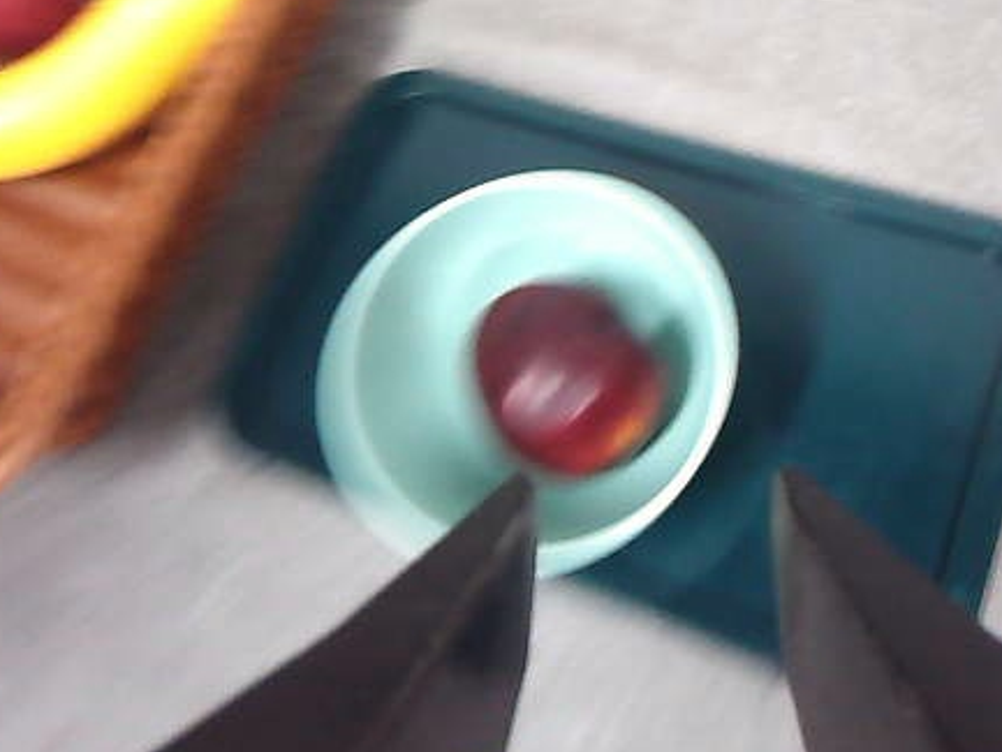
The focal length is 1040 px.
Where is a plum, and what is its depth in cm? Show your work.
Position in the image: (568, 376)
Opposite edges: (496, 304), (629, 455)
Apparent span = √((629 - 496)² + (455 - 304)²) = 201 px
Actual span ≈ 6.0 cm
Distance from the camera = focal length × actual span / apparent span = 1040 × 6.0 / 201 = 31.0 cm
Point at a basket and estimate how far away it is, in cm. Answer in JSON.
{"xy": [31, 285], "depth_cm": 40.4}
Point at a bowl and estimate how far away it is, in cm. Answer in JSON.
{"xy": [413, 376], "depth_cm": 33.3}
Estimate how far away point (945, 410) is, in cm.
33.4
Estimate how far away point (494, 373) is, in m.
0.307
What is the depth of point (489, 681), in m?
0.098
